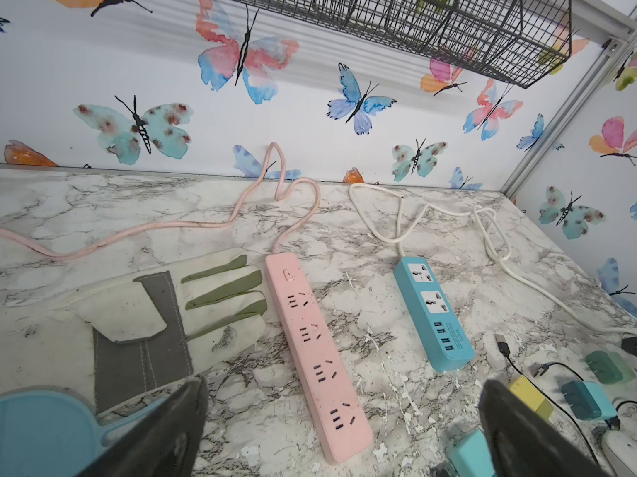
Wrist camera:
How big is the gap between the gripper tips and the pink power strip located at (314, 350)?
(1) 21.5 cm (2) 10.7 cm (3) 43.0 cm
1
Give the along-axis distance from the fingertip plane to the blue power strip located at (430, 315).
(1) 22.7 cm (2) 15.2 cm
1
Along the gripper's pointing direction, would the work glove located at (129, 315) lie beyond a 20 cm advance?
(1) Yes (2) No
2
Relative to my gripper, is the blue power strip located at (430, 315) on the left or the right?
(1) right (2) left
1
Tell me if the work glove located at (129, 315) is further right than the fingers.
(1) Yes (2) No
2
